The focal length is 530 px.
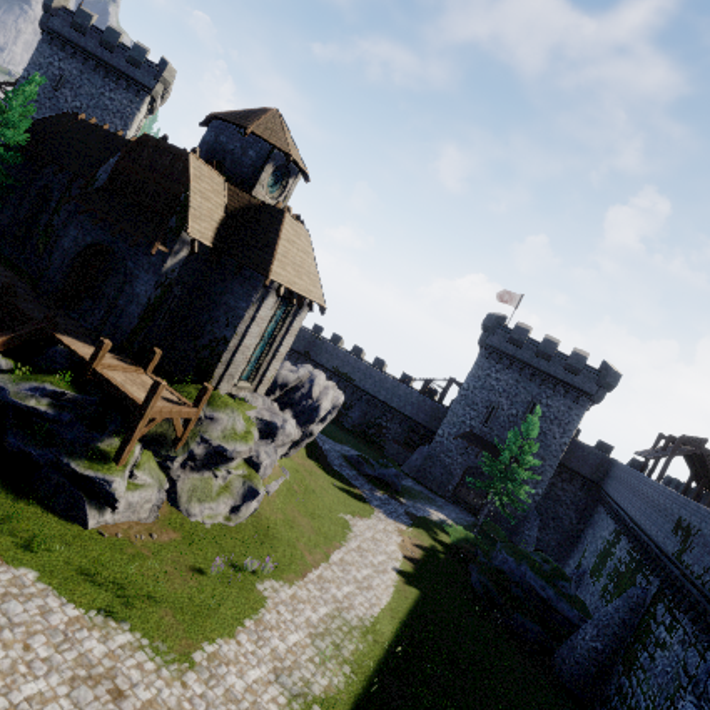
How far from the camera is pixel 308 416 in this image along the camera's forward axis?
30.3 m

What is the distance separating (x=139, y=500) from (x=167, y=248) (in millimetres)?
9948

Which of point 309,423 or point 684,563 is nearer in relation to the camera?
point 684,563

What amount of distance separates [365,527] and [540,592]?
9686 mm

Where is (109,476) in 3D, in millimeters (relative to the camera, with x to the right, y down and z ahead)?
(-8215, 4000, 17532)

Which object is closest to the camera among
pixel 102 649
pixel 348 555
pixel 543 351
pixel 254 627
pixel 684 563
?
pixel 102 649

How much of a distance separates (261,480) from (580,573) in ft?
93.0

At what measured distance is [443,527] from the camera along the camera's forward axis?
41044 mm

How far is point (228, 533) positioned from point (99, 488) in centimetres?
631

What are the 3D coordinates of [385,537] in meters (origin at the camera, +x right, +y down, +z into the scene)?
(1.50, 10.31, 32.78)

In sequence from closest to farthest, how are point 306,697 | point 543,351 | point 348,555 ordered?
1. point 306,697
2. point 348,555
3. point 543,351

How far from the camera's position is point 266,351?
1068 inches

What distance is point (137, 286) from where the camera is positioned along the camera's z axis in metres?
21.7

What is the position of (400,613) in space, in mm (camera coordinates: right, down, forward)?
(1732, 10911, 24770)

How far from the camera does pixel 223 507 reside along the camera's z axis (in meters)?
22.3

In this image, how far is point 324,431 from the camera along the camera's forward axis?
48.9 m

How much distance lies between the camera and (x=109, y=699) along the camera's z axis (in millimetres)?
12321

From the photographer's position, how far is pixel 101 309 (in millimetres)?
26647

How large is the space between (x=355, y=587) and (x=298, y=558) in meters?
2.84

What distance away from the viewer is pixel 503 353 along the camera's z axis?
51.3m

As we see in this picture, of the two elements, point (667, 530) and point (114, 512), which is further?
point (667, 530)

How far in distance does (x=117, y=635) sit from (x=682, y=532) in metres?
23.0

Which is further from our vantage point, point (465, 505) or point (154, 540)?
point (465, 505)
